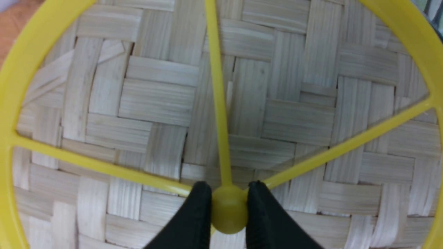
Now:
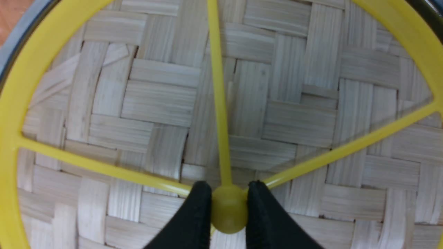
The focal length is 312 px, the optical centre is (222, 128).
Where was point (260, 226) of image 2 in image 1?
on the gripper
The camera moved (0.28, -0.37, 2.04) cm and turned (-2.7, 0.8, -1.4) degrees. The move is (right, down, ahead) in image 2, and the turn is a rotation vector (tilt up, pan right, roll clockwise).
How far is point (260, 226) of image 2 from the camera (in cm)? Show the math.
Same point in image 1: it moves with the camera, so can't triangulate
Depth: about 9.0 cm
